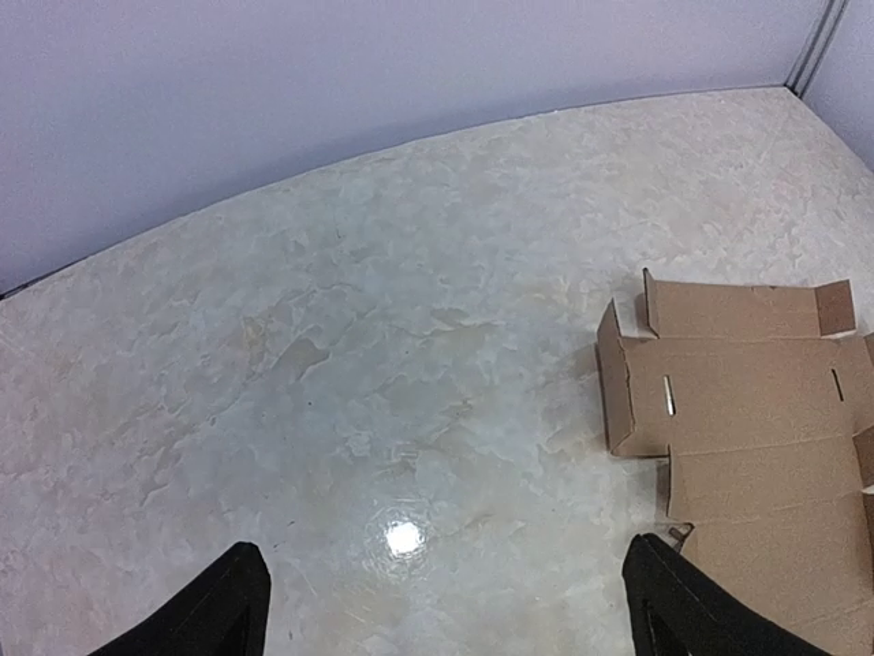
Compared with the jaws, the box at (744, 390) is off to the right.
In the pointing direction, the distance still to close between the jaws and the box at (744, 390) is 202mm.
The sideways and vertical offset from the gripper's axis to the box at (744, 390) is 236mm to the right and 95mm down.
